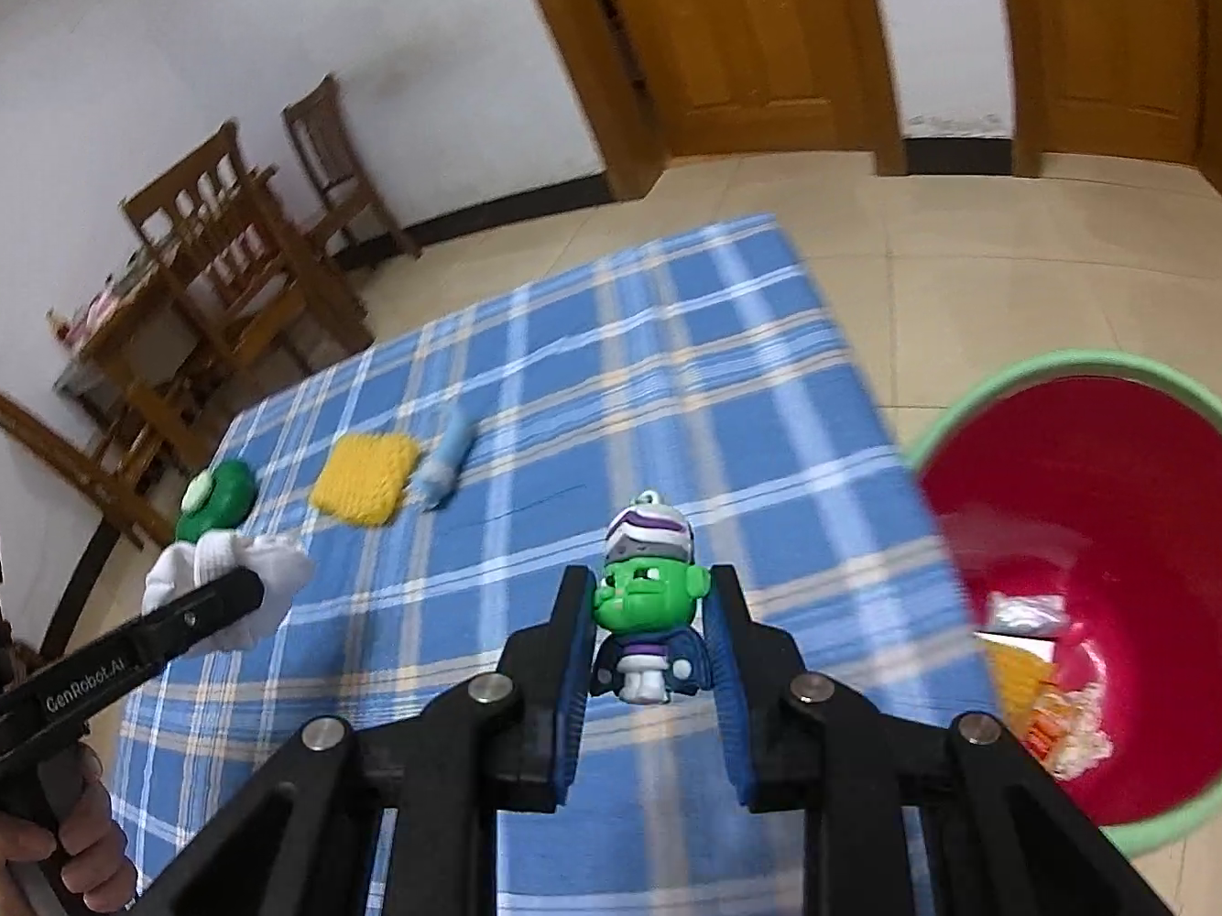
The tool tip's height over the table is 3.0 in.
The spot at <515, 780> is 4.8 in above the table.
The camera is 7.5 in above the table.
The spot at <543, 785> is 4.7 in above the table.
